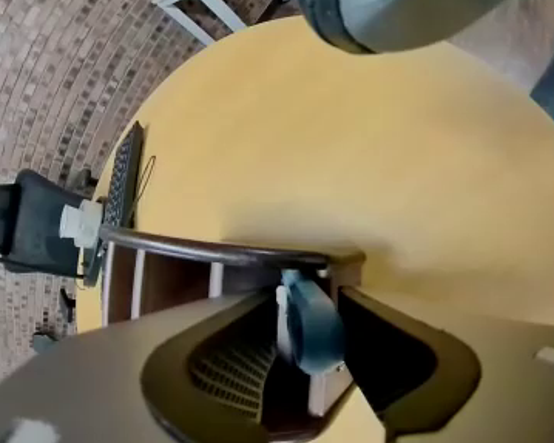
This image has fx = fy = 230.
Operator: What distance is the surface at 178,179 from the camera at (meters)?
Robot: approx. 0.328 m
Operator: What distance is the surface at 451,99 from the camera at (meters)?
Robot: approx. 0.135 m
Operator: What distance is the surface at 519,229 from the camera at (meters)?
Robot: approx. 0.107 m
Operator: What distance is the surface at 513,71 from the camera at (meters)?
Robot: approx. 0.102 m
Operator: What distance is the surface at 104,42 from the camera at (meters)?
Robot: approx. 0.935 m
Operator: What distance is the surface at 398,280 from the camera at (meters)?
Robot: approx. 0.152 m
